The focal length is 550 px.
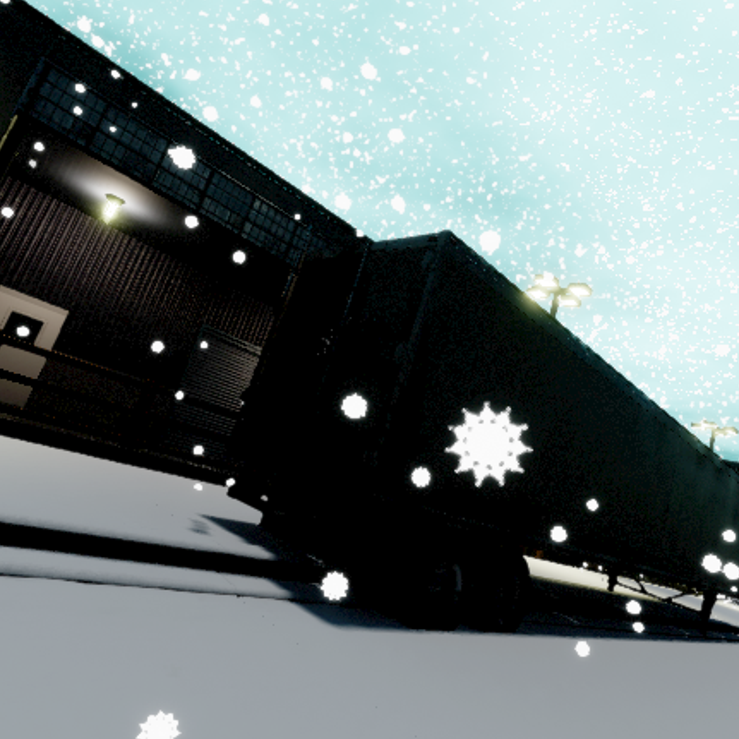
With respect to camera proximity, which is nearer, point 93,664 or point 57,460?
point 93,664

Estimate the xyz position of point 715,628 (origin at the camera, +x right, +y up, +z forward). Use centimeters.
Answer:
(909, -673, 1437)

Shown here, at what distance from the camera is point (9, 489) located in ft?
16.9

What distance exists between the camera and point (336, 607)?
555cm

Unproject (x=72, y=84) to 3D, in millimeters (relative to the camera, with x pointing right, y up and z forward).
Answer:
(-6375, 6175, 11801)

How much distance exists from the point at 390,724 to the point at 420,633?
2.35 meters

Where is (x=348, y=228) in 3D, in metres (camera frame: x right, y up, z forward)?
(-0.58, 4.28, 16.39)

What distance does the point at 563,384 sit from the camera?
7.32m

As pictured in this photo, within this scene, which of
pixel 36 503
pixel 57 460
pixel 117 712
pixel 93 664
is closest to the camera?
pixel 117 712

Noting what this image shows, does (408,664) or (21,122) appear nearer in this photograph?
(408,664)

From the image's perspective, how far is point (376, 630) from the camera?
522cm

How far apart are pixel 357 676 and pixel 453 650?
1734 mm

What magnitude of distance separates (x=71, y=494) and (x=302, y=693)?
359 centimetres

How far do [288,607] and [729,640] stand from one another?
46.0 ft

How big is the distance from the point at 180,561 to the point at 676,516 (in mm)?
9416

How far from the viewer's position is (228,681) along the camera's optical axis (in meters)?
3.23

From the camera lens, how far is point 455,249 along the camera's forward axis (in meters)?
5.64

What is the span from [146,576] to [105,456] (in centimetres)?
712

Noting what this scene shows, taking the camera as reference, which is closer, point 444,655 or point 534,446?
point 444,655

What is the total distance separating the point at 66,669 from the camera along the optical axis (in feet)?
9.36

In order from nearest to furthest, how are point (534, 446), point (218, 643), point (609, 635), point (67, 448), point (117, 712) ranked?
point (117, 712)
point (218, 643)
point (534, 446)
point (609, 635)
point (67, 448)

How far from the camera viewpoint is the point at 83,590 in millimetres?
3974

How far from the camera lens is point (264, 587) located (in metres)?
5.24
